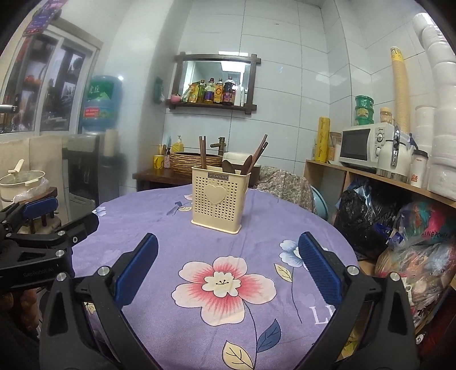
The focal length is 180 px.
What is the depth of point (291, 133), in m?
1.40
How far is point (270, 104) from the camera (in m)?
1.36
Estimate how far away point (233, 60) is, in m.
1.27
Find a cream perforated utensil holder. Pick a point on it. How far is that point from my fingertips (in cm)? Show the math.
Where the fingertips would meet: at (229, 232), depth: about 12.9 cm
Cream perforated utensil holder: at (219, 191), depth: about 42.4 cm
Ahead = object depth - fingertip depth = 42.4 - 12.9 = 29.5 cm
Right of the fingertips: about -2.2 cm
Down from the fingertips: about -1.7 cm
Total distance = sqrt(ahead^2 + right^2 + down^2) = sqrt(29.5^2 + (-2.2)^2 + (-1.7)^2) = 29.6 cm
